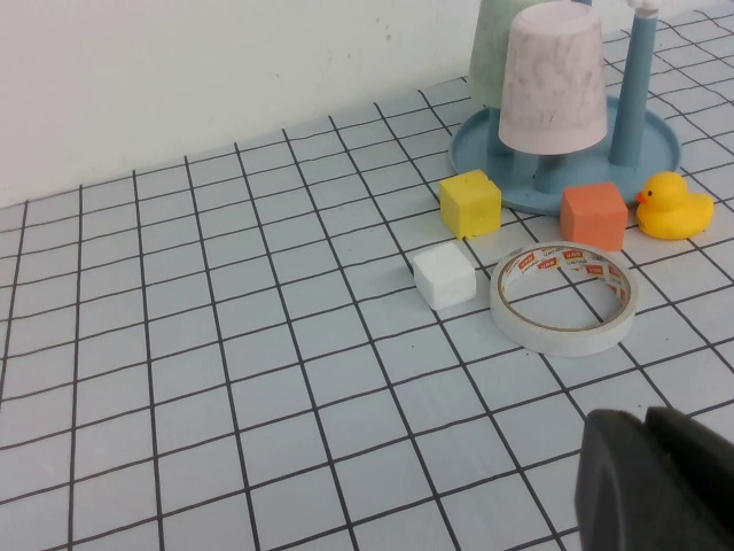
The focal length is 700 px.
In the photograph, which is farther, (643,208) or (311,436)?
(643,208)

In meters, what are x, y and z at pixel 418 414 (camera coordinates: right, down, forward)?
(0.028, 0.077, 0.402)

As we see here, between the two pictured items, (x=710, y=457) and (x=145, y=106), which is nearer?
(x=710, y=457)

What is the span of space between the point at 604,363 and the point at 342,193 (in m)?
0.259

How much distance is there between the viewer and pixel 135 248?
0.545m

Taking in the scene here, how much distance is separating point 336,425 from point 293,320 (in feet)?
0.309

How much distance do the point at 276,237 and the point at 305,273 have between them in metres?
0.053

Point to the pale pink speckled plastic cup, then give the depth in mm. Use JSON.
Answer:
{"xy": [556, 77], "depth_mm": 464}

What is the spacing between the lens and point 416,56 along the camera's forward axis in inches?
26.83

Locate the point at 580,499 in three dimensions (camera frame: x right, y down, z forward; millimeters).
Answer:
(35, 36, 117)

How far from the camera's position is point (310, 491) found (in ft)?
1.217

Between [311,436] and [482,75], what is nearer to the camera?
[311,436]

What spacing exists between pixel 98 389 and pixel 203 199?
20.7 centimetres

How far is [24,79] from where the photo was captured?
55.3 cm

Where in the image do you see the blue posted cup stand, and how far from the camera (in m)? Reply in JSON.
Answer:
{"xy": [654, 142], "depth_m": 0.593}

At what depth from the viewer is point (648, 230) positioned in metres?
0.501

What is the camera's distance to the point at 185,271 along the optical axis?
0.518m

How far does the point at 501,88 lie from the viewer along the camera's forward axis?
1.708ft

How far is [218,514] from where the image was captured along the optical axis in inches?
14.39
